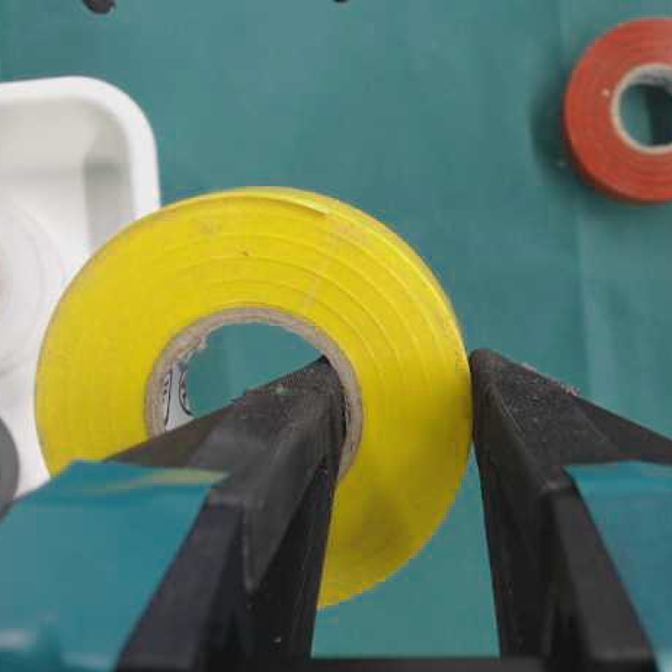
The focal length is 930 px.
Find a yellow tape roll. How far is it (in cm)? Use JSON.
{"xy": [249, 255], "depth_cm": 14.3}
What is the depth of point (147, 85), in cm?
40.5
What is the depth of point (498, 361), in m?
0.15
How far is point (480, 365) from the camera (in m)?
0.15
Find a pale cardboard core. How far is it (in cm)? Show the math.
Position in the image: (662, 76)
Endpoints: (656, 64), (656, 153)
Size in pixels = 153 - 64 = 89 px
True size ≈ 3.7 cm
Depth = focal length · true size / size in pixels = 930 · 3.7 / 89 = 38.7 cm
